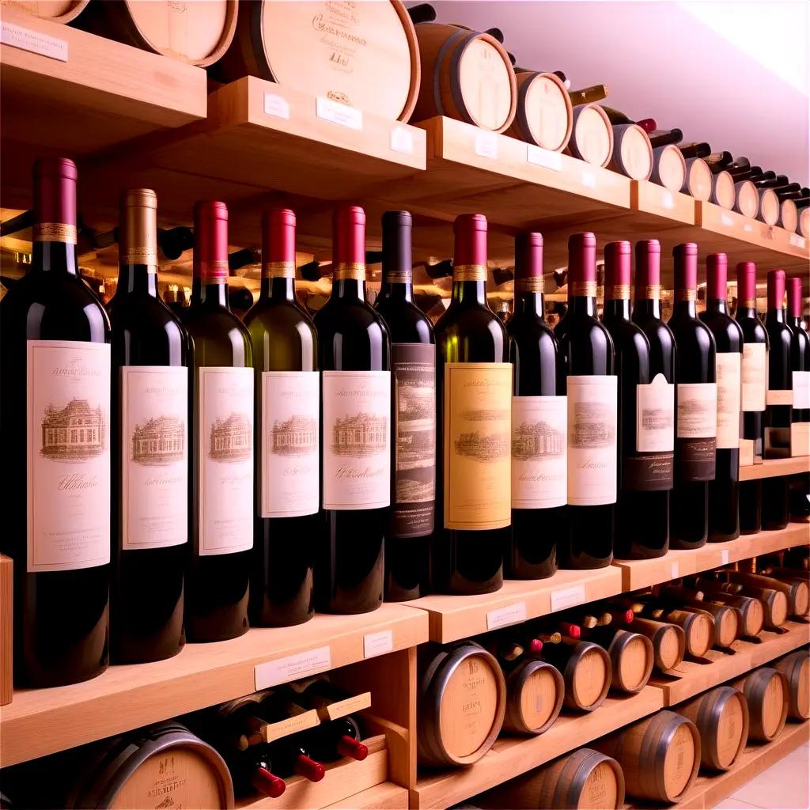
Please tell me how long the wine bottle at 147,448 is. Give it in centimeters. about 30.0cm
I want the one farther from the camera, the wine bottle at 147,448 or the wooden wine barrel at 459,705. the wooden wine barrel
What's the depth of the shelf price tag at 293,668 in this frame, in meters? about 0.785m
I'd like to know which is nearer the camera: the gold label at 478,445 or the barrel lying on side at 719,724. the gold label
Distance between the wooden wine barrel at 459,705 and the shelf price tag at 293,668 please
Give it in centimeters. about 18.5cm
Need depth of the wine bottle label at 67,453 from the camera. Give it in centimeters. about 70.3cm
